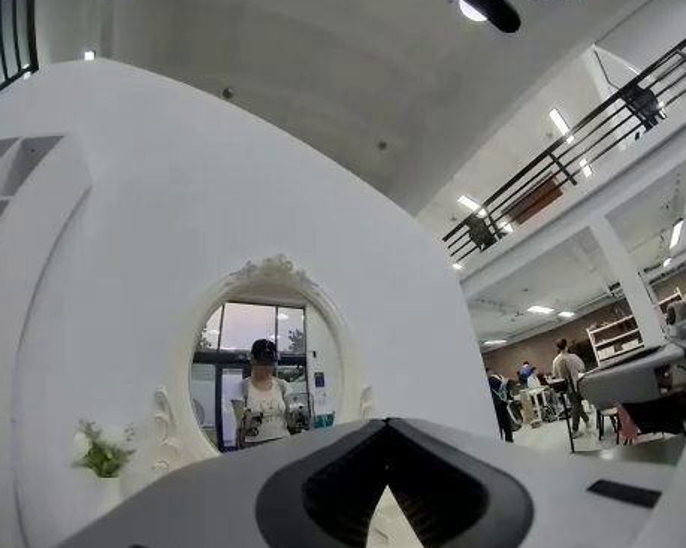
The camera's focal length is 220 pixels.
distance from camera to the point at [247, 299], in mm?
734 millimeters
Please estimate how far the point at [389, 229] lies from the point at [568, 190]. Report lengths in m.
2.689 meters
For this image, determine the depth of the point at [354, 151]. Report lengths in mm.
4614 millimeters
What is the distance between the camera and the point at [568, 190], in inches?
75.3 inches
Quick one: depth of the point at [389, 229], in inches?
49.0 inches
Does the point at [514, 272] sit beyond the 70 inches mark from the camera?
yes
